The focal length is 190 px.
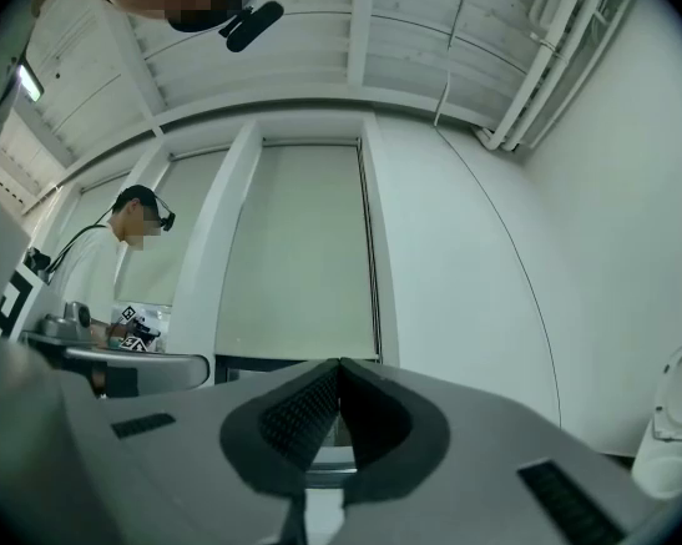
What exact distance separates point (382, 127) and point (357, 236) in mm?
833

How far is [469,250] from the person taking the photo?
754 mm

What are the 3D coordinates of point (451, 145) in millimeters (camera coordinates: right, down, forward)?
(798, -914, 1083)

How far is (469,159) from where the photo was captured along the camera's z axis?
1042 millimetres

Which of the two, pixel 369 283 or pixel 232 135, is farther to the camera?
pixel 232 135

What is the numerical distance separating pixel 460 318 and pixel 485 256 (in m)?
0.351

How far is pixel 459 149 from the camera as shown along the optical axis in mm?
1079

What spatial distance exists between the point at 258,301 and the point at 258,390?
0.835 m

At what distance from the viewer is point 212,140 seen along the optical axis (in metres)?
1.136

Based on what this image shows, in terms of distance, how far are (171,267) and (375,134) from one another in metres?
1.462

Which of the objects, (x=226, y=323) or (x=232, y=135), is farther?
(x=232, y=135)

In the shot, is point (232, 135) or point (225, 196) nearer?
point (225, 196)

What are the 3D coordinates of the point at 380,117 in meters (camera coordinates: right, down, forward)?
(0.295, -1.148, 1.146)

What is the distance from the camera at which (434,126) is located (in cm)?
115.8

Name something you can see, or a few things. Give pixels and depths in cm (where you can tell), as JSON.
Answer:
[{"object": "thin cord", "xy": [515, 248]}, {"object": "blind", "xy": [297, 252], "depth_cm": 91.7}]

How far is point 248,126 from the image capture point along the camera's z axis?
3.373ft

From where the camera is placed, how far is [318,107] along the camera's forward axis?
3.710 feet

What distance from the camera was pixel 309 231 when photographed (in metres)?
0.964
